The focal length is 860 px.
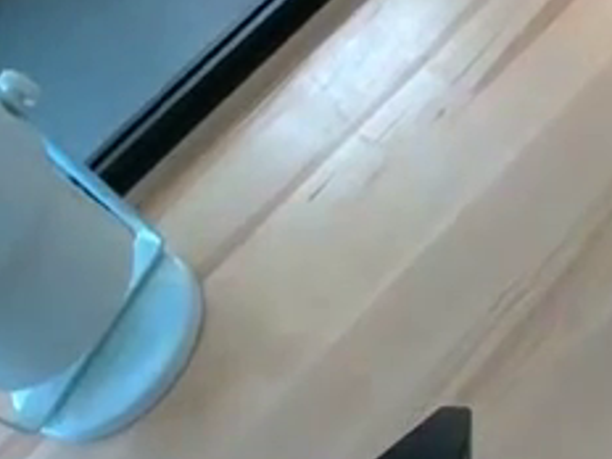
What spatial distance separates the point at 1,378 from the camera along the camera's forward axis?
39.0 cm

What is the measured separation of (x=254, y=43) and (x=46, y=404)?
237 mm

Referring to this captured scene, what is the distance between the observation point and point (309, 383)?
0.381m

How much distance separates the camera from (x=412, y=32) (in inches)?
18.95

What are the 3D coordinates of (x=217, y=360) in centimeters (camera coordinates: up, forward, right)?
(-6.2, 41.6, -3.9)

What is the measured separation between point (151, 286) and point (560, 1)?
25.3cm

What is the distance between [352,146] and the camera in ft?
1.489

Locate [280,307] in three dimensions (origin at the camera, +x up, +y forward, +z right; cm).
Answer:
(-3.7, 41.5, -1.0)

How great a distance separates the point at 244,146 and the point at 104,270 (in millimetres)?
130

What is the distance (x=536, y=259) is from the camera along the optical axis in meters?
0.356

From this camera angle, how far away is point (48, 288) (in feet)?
1.232

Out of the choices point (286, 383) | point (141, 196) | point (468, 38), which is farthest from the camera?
point (141, 196)

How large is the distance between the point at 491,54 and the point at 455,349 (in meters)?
0.170

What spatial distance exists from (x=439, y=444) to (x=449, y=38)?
40.1cm

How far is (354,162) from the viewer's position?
0.446 metres

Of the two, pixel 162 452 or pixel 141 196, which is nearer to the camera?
pixel 162 452

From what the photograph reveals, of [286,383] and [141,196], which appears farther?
[141,196]

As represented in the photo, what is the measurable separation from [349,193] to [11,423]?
0.185 m

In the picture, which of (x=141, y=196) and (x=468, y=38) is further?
(x=141, y=196)

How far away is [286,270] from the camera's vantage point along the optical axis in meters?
0.427

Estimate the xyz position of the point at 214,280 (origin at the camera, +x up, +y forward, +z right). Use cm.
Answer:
(-2.6, 44.7, -4.3)

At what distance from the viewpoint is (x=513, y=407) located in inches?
12.71

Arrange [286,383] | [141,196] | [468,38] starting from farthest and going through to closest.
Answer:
[141,196], [468,38], [286,383]
